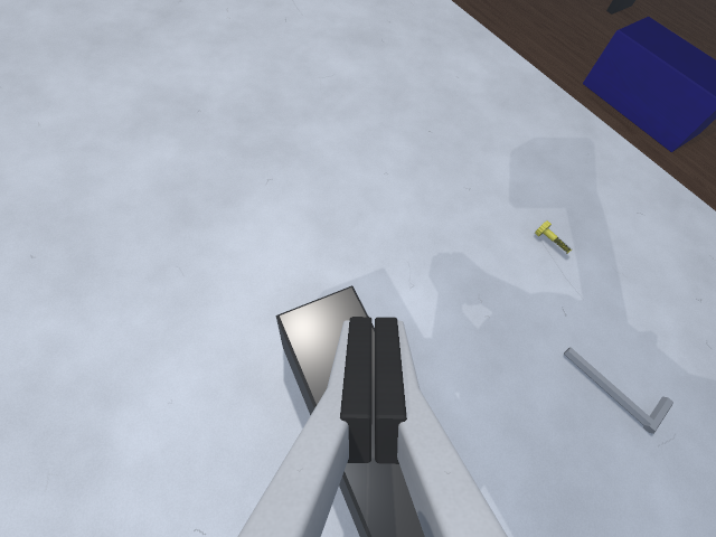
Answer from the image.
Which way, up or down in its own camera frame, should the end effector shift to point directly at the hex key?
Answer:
down
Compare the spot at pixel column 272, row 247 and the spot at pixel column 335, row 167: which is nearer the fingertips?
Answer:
spot at pixel column 272, row 247
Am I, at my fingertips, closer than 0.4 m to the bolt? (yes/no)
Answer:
yes
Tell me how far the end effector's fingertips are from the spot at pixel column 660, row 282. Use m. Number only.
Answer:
0.264
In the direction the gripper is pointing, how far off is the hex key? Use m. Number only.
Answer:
0.088
